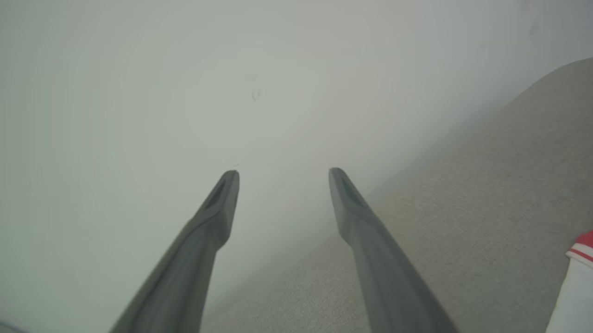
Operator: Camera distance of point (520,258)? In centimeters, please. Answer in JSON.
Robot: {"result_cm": 23.0}
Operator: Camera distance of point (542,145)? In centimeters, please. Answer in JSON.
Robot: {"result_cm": 33.0}
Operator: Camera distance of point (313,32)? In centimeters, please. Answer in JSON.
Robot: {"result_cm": 42.0}
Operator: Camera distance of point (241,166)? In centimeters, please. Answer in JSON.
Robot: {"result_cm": 45.3}
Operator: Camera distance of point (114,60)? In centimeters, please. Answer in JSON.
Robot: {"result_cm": 34.6}
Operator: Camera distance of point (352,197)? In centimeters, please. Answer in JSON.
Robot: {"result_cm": 8.7}
